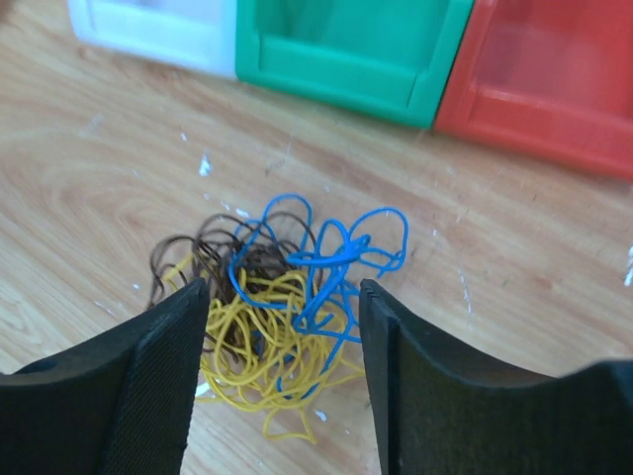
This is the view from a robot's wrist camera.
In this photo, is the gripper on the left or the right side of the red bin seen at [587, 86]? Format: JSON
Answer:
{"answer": "left"}
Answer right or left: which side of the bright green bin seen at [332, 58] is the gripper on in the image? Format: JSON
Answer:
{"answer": "left"}
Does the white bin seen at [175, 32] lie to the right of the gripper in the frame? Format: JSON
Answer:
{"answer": false}
